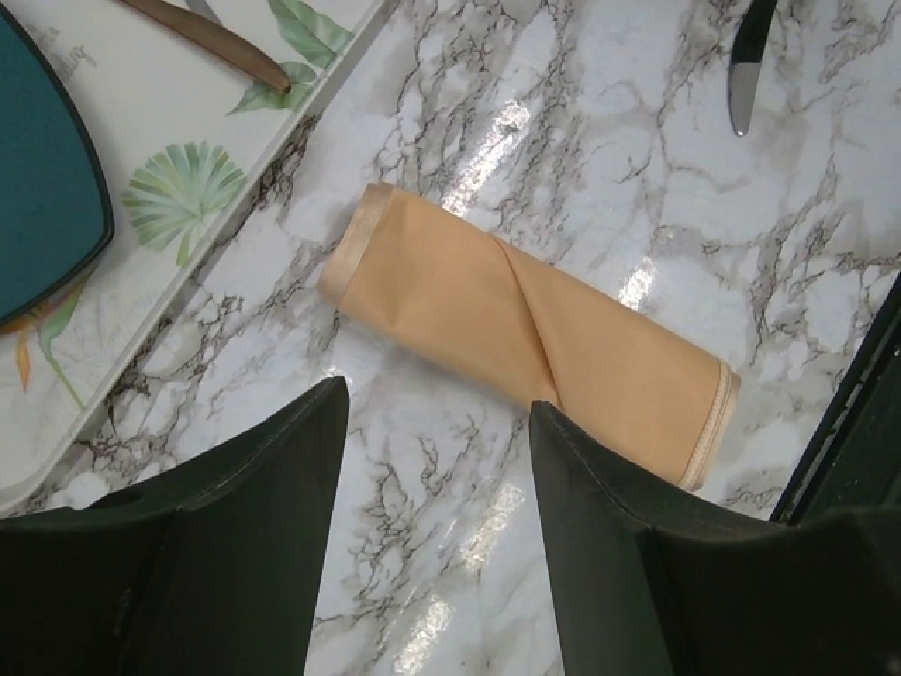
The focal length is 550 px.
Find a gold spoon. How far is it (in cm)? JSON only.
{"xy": [192, 27], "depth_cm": 31.5}
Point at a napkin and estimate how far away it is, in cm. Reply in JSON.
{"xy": [468, 302], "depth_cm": 31.4}
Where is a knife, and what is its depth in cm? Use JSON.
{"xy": [749, 45], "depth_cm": 37.3}
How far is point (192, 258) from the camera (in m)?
0.314
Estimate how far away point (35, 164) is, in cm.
28.8
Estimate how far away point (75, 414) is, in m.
0.302
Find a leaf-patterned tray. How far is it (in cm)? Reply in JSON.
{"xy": [186, 133], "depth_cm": 31.7}
